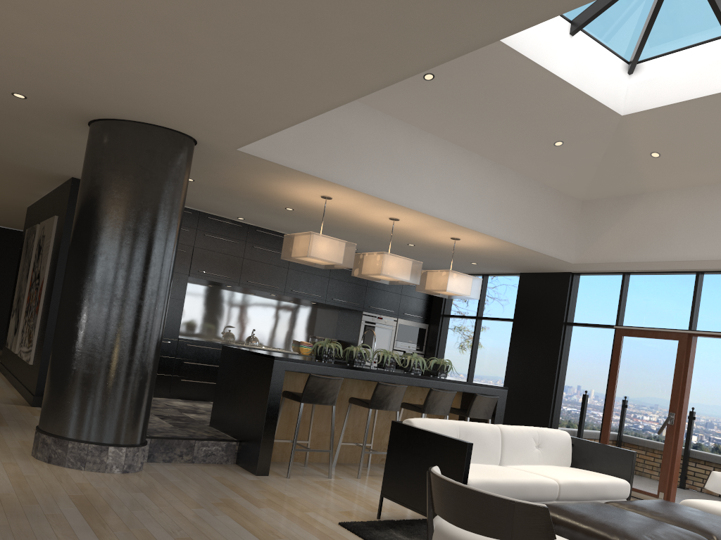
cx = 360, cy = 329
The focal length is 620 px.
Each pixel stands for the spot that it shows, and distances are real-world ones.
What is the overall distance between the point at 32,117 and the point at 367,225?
3.68 m

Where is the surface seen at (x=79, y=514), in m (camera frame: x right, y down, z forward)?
(-1.69, 1.12, 3.75)

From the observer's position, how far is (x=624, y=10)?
5441 mm

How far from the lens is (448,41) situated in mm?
2912

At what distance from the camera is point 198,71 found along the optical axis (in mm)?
3710

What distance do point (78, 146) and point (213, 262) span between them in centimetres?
271

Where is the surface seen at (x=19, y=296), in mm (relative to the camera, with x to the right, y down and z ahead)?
(-5107, -496, 9304)

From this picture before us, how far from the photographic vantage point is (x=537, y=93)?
578 cm

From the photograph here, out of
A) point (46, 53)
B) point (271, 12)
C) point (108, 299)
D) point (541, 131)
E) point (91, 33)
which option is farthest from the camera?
point (541, 131)

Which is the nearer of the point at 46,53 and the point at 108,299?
the point at 46,53

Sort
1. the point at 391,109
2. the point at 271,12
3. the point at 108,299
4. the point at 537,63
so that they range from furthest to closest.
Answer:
1. the point at 391,109
2. the point at 537,63
3. the point at 108,299
4. the point at 271,12

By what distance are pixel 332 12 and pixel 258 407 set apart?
363 centimetres

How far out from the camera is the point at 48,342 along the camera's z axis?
23.9 ft

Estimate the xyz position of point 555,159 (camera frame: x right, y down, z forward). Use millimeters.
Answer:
(2184, -1898, 6949)

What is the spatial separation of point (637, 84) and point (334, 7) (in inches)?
172

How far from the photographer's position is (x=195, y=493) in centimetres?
459

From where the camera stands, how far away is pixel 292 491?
5.11 metres

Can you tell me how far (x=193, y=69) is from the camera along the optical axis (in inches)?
145

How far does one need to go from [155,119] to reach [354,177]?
1906 mm

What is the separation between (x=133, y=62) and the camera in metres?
3.73

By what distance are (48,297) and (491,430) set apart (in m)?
5.51

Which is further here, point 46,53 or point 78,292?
point 78,292

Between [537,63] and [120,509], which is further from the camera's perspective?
[537,63]
